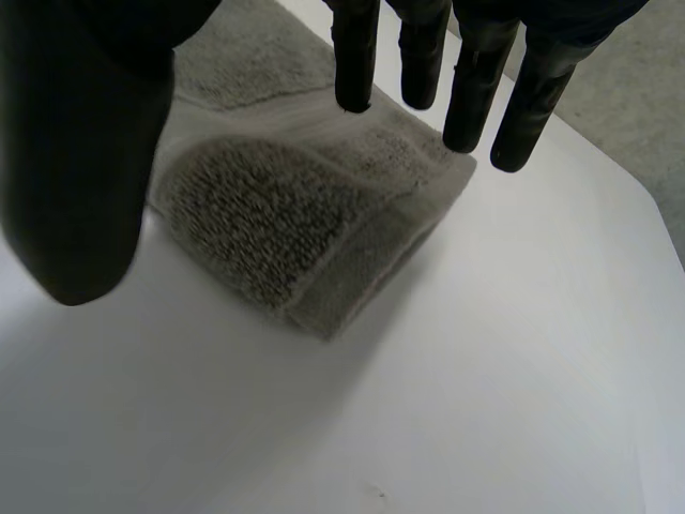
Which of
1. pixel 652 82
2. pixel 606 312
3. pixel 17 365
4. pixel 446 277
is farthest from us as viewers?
pixel 652 82

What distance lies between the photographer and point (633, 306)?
36.4 cm

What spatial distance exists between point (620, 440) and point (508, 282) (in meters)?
0.12

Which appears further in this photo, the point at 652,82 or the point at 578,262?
the point at 652,82

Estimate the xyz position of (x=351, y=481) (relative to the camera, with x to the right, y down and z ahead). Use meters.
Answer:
(0.006, 0.099, 0.182)

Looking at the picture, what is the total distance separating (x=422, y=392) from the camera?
220 mm

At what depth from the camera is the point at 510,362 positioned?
0.26 metres

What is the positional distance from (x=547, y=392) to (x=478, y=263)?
0.305ft

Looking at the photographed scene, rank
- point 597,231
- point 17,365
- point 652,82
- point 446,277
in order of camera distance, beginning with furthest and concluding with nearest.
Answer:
point 652,82 → point 597,231 → point 446,277 → point 17,365

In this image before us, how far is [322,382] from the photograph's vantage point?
20.0 cm

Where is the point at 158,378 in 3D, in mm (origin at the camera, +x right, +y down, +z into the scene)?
(-73, 51, 170)

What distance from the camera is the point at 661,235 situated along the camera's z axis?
0.51m

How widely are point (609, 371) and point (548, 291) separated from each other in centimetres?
7.0

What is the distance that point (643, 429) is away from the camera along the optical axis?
0.29m

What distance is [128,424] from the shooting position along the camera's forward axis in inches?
6.19

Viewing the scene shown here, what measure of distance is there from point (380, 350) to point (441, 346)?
0.04 m

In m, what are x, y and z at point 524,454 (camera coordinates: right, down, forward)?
(0.104, 0.113, 0.234)

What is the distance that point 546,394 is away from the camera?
10.34 inches

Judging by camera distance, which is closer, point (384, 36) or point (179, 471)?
point (179, 471)

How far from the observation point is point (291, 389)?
192 millimetres

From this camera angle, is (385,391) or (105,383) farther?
(385,391)

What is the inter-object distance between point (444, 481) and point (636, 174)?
62.6cm

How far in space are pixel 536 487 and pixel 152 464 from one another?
198 mm
